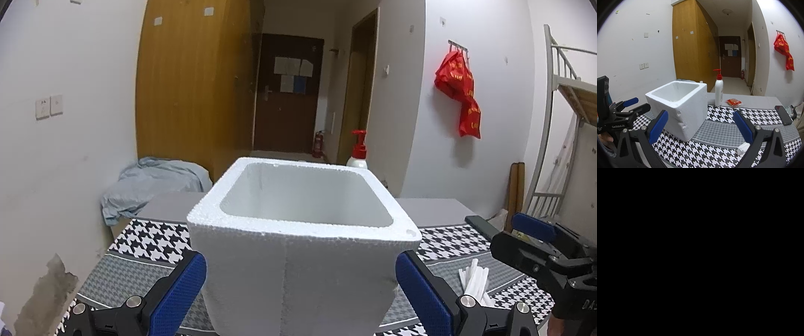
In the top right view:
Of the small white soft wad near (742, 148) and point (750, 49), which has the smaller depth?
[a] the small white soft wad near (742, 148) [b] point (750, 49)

[a]

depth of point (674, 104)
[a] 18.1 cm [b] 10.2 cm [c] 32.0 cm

[a]

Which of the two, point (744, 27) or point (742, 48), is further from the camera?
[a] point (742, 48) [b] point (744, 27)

[a]

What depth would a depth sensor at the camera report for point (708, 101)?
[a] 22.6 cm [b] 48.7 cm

[b]

